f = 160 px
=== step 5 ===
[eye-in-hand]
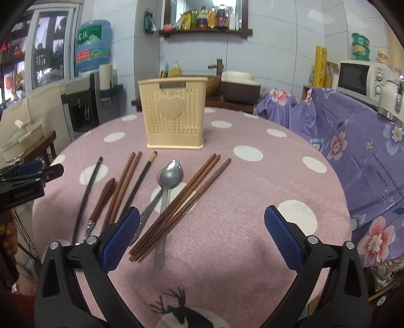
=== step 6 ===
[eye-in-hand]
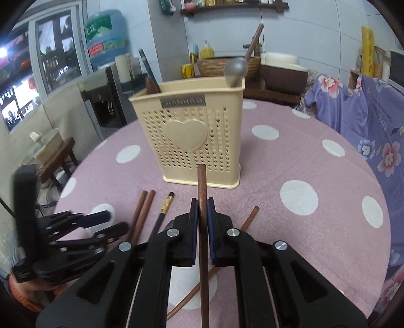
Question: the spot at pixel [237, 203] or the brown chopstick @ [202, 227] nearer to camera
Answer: It's the brown chopstick @ [202, 227].

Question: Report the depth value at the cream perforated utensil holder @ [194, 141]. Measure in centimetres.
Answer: 19.6 cm.

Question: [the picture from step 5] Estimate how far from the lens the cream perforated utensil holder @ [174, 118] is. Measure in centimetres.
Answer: The cream perforated utensil holder @ [174, 118] sits about 31.4 cm away.

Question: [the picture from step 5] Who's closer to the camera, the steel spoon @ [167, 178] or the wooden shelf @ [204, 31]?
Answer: The steel spoon is closer.

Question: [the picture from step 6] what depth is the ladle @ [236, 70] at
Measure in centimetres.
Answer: Roughly 17.1 cm.

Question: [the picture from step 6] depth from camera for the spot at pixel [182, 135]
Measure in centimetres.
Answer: The depth is 19.3 cm.

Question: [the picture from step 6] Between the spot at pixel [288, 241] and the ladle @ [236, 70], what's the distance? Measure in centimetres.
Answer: My estimate is 23.3 cm.

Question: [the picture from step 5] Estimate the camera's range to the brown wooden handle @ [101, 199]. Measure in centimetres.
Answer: 19.9 cm.

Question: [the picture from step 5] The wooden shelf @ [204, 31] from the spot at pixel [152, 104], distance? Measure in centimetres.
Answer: Somewhere around 112.4 cm.

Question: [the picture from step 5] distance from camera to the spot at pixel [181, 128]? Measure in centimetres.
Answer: It's roughly 32.6 cm from the lens.

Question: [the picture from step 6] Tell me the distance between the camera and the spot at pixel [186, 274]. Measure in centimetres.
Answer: I'd say 15.0 cm.

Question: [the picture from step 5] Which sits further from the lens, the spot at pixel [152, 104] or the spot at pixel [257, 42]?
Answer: The spot at pixel [257, 42] is the farther one.

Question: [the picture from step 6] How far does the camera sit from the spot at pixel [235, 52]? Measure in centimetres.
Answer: Maybe 90.3 cm.

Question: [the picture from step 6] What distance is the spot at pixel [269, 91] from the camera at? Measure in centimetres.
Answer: Its depth is about 61.9 cm.

